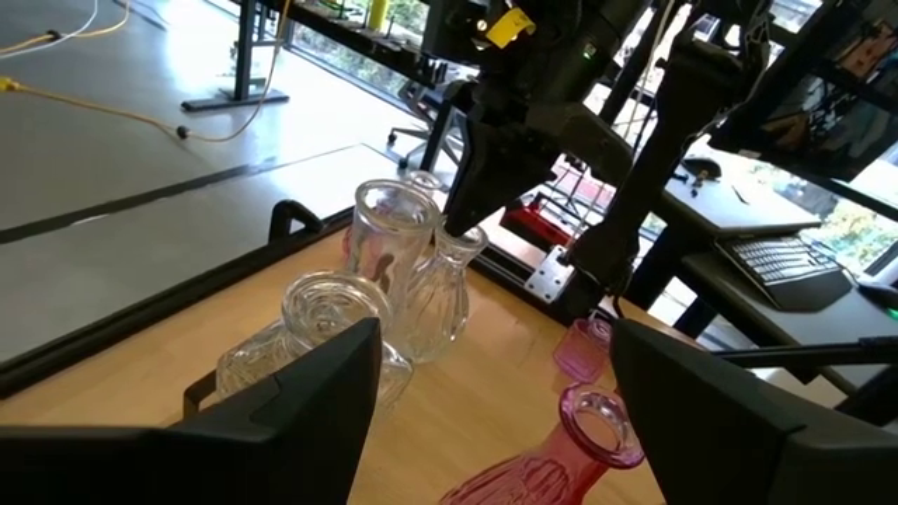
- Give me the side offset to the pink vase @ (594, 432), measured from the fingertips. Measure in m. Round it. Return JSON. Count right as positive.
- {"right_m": 0.04}
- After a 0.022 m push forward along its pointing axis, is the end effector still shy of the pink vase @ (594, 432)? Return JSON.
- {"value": true}
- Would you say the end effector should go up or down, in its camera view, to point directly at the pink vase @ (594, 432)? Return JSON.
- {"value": "down"}
